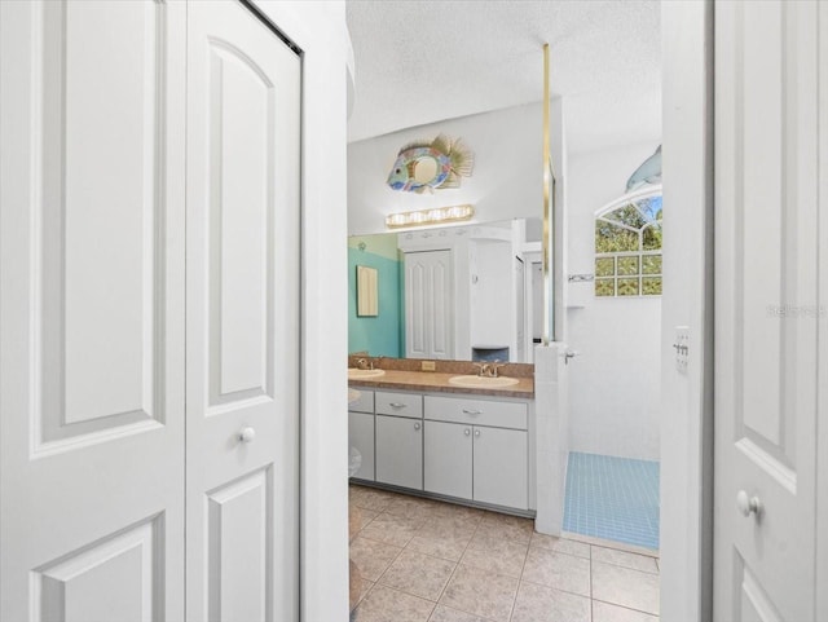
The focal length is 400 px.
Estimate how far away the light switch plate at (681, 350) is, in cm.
102.6
